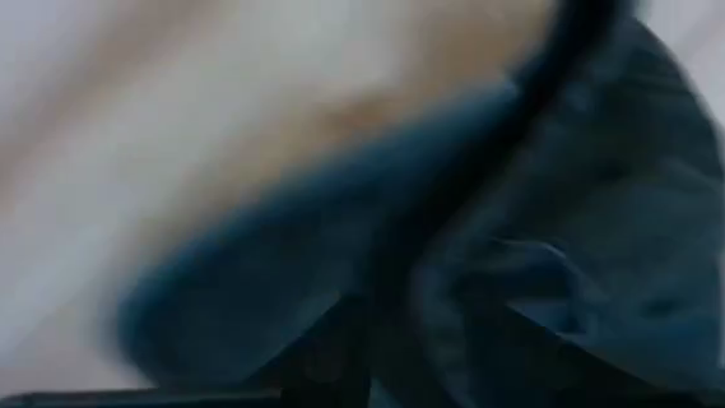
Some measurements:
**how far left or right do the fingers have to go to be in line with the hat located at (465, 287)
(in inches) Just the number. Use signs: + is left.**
-0.8

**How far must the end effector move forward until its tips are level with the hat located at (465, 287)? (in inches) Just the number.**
1.9

